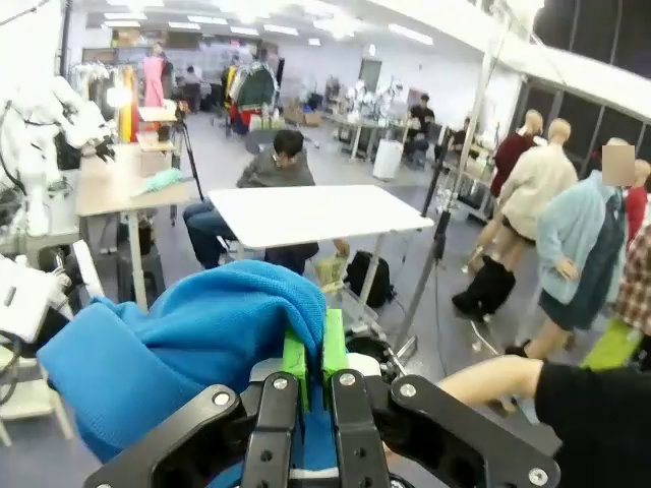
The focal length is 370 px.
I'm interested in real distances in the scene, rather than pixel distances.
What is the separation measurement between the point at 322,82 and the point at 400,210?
553.6 centimetres

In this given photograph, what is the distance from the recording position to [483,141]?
4991 millimetres

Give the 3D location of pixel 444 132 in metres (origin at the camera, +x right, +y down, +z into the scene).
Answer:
(2.425, -2.487, 7.009)

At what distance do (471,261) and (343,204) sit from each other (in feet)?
6.66

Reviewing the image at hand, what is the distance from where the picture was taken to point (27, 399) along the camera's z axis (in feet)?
4.04

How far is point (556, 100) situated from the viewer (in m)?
5.46

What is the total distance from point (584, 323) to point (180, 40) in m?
7.11

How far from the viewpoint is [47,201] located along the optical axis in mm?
1760

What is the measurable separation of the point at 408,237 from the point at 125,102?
316.6 cm

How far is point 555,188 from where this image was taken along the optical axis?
2.13m

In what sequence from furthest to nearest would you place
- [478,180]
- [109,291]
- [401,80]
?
1. [401,80]
2. [478,180]
3. [109,291]

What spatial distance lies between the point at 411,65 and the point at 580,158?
12.155ft

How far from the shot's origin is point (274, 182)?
2325 mm

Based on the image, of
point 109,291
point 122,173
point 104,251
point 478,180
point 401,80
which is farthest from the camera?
point 401,80

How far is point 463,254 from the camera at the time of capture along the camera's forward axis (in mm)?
3883

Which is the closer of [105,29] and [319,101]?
[105,29]

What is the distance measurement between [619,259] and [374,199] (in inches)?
57.19

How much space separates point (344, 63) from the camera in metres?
6.55

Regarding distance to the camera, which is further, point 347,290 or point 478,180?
point 478,180

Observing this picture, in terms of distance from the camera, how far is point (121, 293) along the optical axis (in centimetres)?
207.2

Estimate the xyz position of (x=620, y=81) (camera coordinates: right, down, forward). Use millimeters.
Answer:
(4935, -2885, 4209)

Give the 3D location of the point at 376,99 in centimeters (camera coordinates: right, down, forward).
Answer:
(101.8, -304.6, 677.4)

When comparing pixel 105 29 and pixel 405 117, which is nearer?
pixel 105 29
